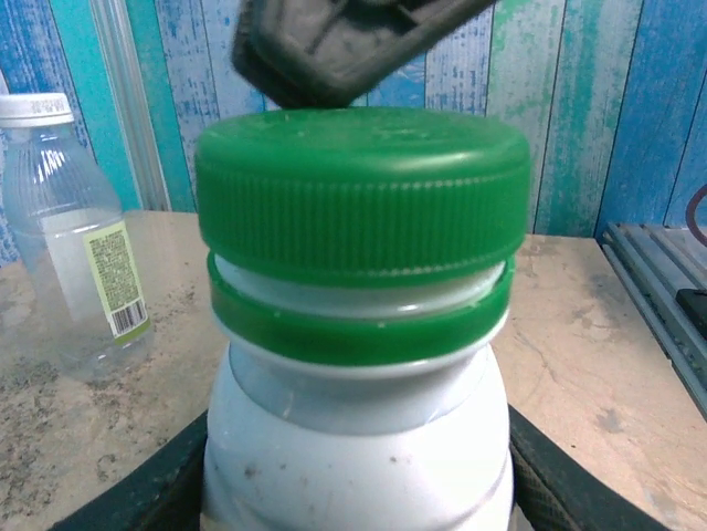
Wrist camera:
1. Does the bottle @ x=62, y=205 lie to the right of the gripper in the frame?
no
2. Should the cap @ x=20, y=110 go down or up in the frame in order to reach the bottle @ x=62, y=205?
down
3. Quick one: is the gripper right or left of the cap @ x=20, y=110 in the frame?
right
